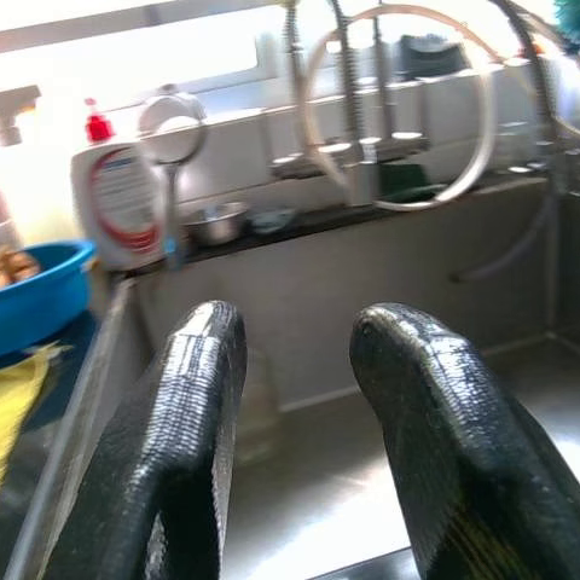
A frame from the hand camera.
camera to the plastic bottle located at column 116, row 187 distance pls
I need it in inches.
19.9 inches
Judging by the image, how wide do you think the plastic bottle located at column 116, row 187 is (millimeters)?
87 millimeters
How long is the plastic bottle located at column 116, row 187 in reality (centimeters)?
16.0 centimeters
